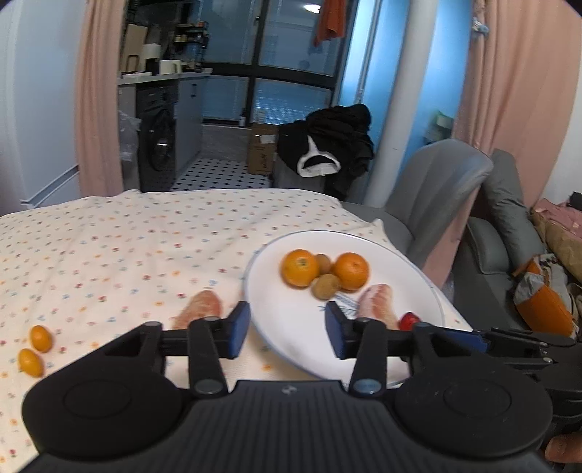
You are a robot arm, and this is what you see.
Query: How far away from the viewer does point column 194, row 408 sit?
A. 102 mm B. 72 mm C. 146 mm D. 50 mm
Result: D. 50 mm
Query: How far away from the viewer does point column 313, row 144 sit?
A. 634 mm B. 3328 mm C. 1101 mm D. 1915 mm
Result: C. 1101 mm
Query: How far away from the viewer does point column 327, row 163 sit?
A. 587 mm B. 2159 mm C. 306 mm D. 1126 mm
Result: D. 1126 mm
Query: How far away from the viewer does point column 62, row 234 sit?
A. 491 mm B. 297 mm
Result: B. 297 mm
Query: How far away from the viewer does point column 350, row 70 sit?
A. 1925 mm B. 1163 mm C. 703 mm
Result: A. 1925 mm
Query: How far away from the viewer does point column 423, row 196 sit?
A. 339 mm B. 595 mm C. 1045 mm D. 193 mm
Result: C. 1045 mm
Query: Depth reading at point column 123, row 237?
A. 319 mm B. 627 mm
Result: A. 319 mm
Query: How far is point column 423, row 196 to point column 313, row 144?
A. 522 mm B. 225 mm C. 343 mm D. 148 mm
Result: A. 522 mm
